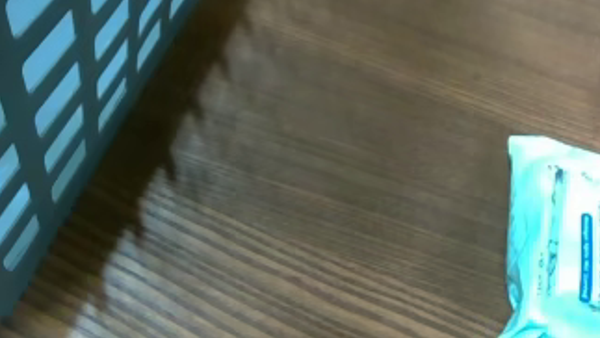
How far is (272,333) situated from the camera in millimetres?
262

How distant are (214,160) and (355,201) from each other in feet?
0.245

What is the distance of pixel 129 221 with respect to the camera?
283 millimetres

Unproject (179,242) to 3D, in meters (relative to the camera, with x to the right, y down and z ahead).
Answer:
(-0.056, 0.034, 0.281)

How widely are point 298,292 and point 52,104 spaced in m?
0.136

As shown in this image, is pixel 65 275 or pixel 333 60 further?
pixel 333 60

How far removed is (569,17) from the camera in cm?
40.7

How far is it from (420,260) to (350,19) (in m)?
0.166

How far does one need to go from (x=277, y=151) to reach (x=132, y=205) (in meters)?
0.078

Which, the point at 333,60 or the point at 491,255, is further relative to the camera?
the point at 333,60

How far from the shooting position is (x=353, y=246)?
11.46 inches

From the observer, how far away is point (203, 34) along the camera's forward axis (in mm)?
356

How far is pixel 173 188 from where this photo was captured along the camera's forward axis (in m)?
0.296

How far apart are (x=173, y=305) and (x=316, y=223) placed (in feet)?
0.257

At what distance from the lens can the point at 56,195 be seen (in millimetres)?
236

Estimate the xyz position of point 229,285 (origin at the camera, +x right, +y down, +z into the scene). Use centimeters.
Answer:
(-3.2, 5.3, 27.2)

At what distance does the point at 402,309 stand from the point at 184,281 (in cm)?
10.0

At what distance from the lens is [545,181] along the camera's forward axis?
292 mm

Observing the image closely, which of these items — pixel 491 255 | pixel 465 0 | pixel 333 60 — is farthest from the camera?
pixel 465 0

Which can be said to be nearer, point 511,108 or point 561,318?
point 561,318

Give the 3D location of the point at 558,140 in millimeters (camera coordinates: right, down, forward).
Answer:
(147, -16, 345)

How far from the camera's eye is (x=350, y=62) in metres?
0.358

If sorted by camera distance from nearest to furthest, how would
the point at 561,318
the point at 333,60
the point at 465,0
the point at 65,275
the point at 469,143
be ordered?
the point at 561,318, the point at 65,275, the point at 469,143, the point at 333,60, the point at 465,0
